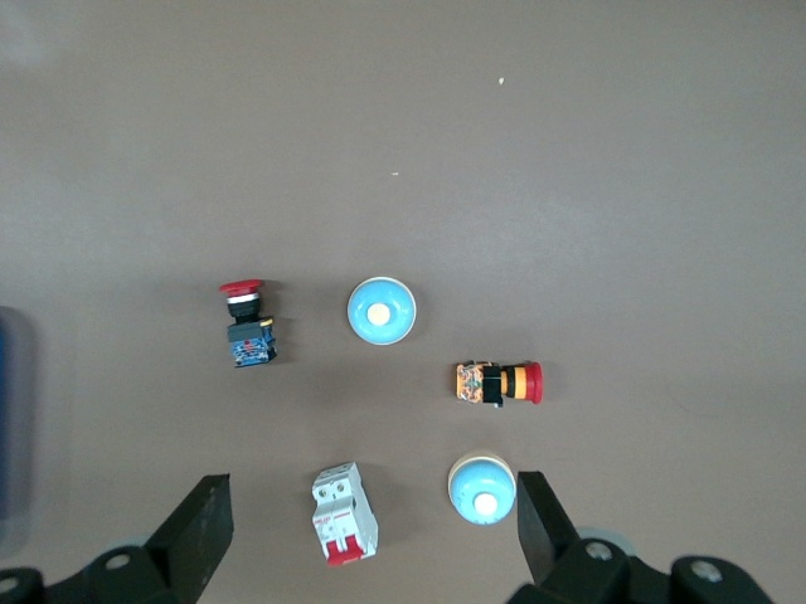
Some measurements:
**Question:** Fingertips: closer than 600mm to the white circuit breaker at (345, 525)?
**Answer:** Yep

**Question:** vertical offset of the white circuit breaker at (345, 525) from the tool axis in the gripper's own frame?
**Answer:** Down 160mm

